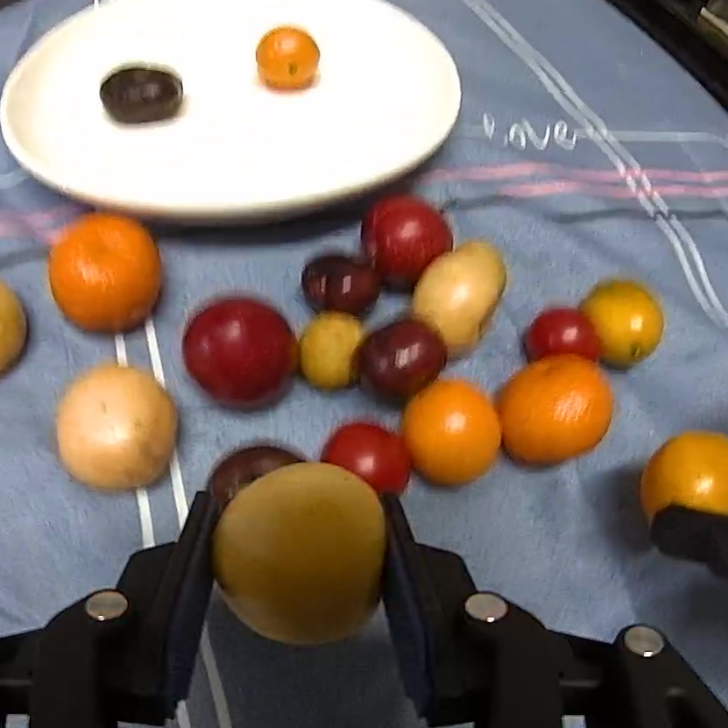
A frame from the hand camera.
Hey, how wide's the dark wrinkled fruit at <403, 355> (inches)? 1.2 inches
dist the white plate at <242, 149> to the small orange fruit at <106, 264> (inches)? 4.3 inches
